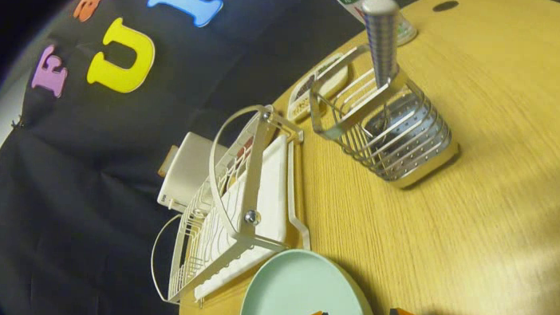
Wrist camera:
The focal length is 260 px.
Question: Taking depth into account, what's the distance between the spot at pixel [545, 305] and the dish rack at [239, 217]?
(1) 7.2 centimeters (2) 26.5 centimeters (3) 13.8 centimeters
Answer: 2

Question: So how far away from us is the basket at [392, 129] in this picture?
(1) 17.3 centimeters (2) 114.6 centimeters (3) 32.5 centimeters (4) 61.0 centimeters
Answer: 1

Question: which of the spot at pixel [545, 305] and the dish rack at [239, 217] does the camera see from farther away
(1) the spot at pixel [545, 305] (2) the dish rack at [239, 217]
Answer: 2

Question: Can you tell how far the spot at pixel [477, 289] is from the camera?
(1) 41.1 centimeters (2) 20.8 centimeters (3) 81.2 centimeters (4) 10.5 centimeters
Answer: 4

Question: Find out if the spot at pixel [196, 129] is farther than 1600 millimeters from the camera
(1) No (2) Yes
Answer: 1

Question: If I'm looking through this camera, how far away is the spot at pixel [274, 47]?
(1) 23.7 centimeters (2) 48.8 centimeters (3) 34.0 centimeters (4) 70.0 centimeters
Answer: 4

